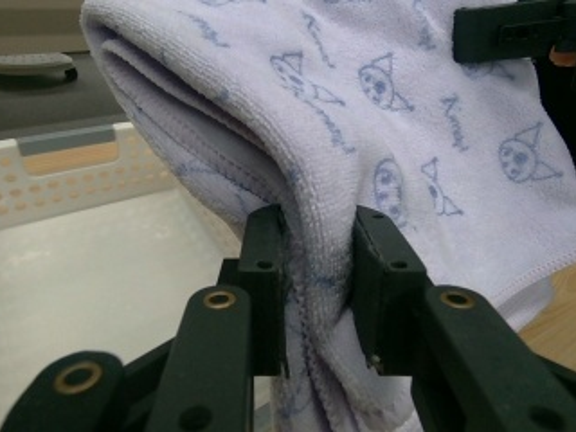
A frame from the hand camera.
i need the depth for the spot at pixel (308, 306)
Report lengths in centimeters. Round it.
9 centimeters
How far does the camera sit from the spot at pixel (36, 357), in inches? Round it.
11 inches
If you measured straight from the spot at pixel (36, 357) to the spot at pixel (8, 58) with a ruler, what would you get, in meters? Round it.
1.72 meters
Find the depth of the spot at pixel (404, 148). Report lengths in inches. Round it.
6 inches
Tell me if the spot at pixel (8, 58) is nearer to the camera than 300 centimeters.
yes
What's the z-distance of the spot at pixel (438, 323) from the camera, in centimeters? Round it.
7 centimeters
